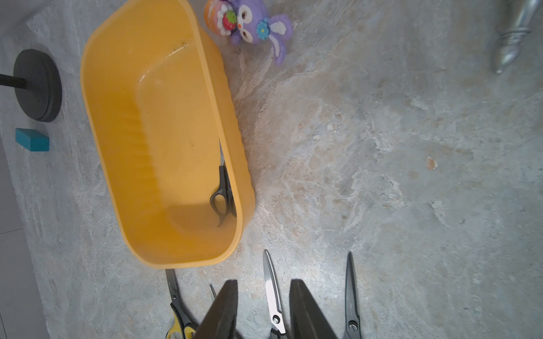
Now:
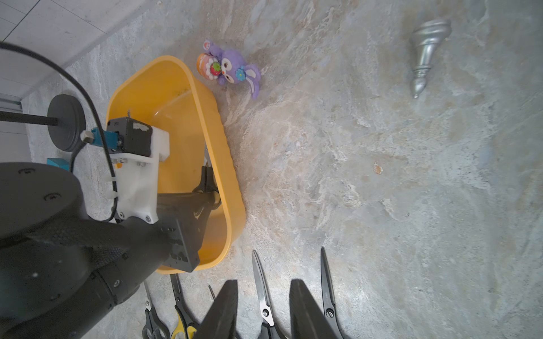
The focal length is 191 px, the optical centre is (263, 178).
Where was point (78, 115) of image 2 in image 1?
[52, 77]
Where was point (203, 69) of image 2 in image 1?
[213, 19]
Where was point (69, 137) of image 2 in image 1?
[42, 104]
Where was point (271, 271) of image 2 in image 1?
[285, 274]
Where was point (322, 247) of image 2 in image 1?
[350, 252]
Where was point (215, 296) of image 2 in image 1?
[216, 296]
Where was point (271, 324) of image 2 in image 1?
[282, 331]
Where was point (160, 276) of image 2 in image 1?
[153, 270]
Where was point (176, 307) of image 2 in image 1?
[171, 305]
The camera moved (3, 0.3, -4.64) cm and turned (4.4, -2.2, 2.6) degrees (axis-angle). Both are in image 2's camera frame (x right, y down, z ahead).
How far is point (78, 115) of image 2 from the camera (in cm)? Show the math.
In image 1: (52, 77)
Lens distortion: small, but non-square pixels can throw off triangulation
Depth by eye ≈ 40.4 cm
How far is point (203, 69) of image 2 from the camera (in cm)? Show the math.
In image 1: (213, 19)
Lens distortion: small, but non-square pixels can throw off triangulation
Depth by eye ≈ 24.3 cm
